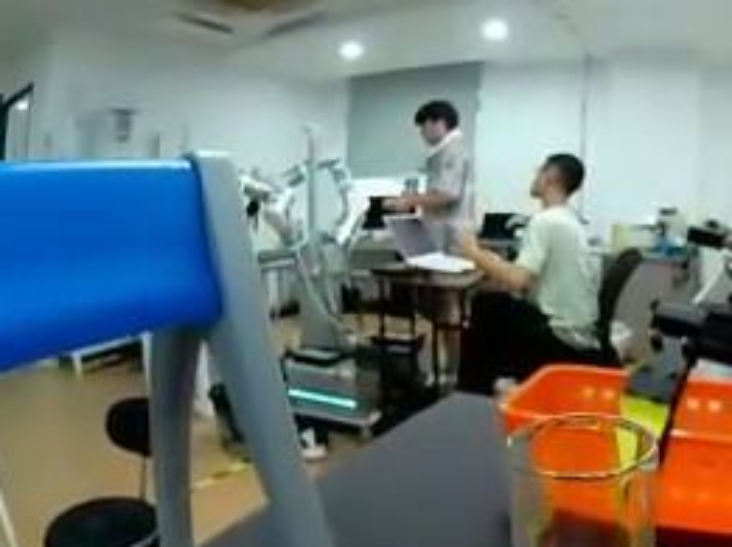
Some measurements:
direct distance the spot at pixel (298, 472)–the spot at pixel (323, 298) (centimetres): 275
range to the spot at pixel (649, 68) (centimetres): 461
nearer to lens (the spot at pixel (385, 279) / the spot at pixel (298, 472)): spot at pixel (298, 472)
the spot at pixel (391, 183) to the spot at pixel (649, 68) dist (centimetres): 283
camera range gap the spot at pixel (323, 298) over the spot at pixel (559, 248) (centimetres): 71
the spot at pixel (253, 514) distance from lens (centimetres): 47
